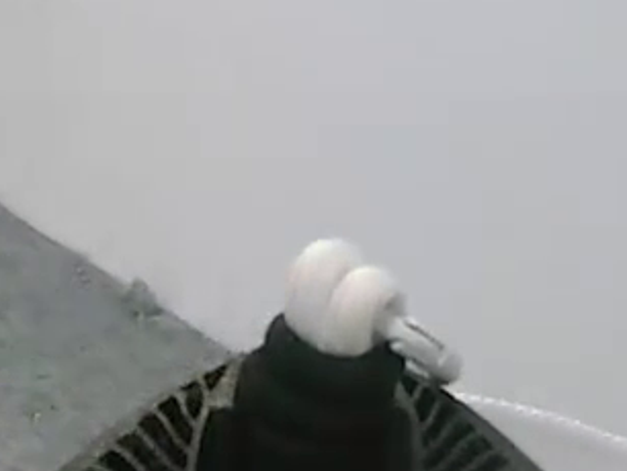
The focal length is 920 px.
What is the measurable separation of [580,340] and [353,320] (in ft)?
1.326

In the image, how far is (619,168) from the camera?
470 millimetres

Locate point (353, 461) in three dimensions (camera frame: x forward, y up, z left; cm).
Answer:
(12.2, -3.0, -0.5)

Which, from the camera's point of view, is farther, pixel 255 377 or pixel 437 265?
pixel 437 265

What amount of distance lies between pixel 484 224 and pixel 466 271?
3.1 cm

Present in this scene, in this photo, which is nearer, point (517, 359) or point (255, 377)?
point (255, 377)

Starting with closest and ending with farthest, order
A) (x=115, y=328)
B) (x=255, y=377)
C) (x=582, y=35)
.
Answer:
(x=255, y=377) → (x=582, y=35) → (x=115, y=328)

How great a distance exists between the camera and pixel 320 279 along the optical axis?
0.404 ft

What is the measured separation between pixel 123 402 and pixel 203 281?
11.6 cm

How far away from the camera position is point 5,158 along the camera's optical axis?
0.723 metres

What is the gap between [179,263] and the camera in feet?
2.135

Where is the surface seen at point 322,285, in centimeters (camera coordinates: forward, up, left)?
(12.3, -0.7, -0.1)

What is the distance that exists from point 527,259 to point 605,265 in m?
0.043

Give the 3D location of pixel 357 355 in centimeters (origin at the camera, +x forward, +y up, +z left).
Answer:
(12.2, -1.6, -0.6)

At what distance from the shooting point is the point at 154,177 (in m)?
0.647

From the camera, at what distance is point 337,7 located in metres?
0.548

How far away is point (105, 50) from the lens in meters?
0.651

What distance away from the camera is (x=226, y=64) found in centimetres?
59.8

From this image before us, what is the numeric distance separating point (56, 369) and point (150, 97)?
0.192 metres

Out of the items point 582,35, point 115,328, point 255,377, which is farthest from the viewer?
point 115,328

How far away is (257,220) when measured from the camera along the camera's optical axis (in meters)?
0.606

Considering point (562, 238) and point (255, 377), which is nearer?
point (255, 377)

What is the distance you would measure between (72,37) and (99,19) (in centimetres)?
2.9
